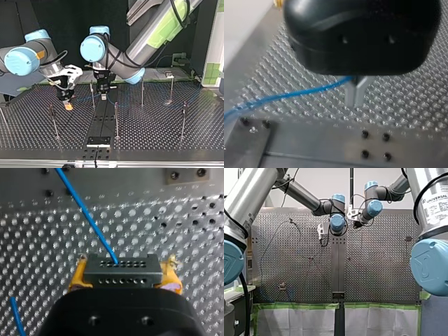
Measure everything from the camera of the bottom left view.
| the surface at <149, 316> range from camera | 0.073 meters |
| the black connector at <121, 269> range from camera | 0.116 meters |
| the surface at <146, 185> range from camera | 0.269 meters |
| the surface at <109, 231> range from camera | 0.297 meters |
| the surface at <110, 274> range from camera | 0.114 meters |
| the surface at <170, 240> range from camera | 0.282 meters |
